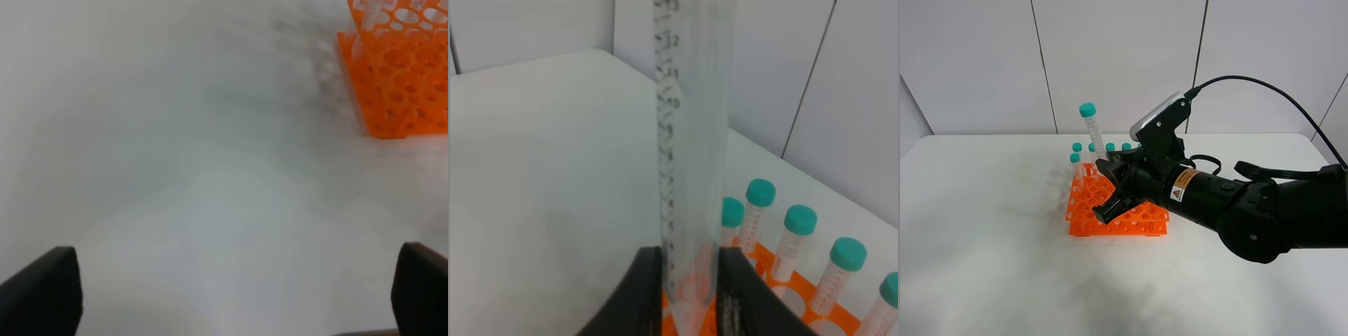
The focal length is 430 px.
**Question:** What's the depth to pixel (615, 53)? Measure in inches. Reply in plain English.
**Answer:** The camera is 31.5 inches from pixel (615, 53).

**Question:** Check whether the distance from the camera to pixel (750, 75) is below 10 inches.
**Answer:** No.

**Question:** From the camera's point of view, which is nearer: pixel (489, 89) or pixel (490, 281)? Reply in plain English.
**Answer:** Should be pixel (490, 281).

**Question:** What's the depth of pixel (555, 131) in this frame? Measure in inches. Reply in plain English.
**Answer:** I'd say 22.1 inches.

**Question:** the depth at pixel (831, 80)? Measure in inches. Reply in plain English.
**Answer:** The camera is 19.5 inches from pixel (831, 80).

